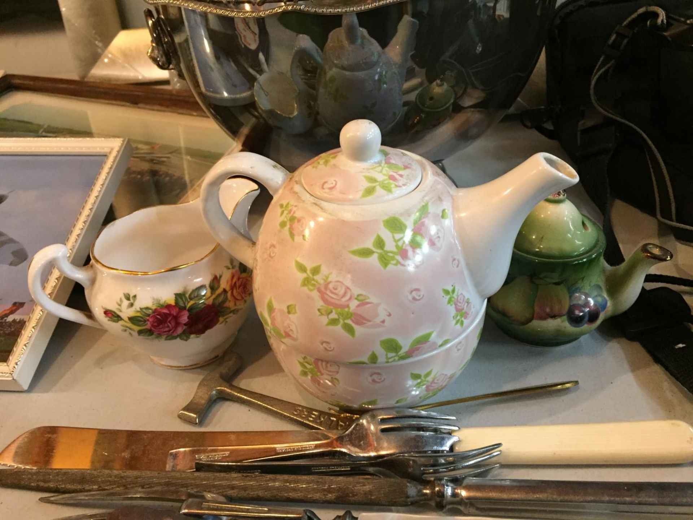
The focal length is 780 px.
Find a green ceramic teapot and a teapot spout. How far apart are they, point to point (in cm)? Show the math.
Green ceramic teapot: at (565, 277), depth ≈ 44.5 cm
Teapot spout: at (503, 216), depth ≈ 38.9 cm
Offset across the image ≈ 5.7 cm
Depth offset = 44.5 - 38.9 = 5.6 cm
Straight-line distance = sqrt(offset across the image^2 + depth offset^2) = sqrt(5.7^2 + 5.6^2) = 8.0 cm
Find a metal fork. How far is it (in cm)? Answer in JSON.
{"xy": [373, 467], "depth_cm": 40.0}
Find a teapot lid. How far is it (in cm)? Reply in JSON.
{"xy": [361, 169], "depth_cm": 39.6}
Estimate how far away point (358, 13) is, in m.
0.43
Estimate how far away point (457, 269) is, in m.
0.39
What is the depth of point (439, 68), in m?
0.47
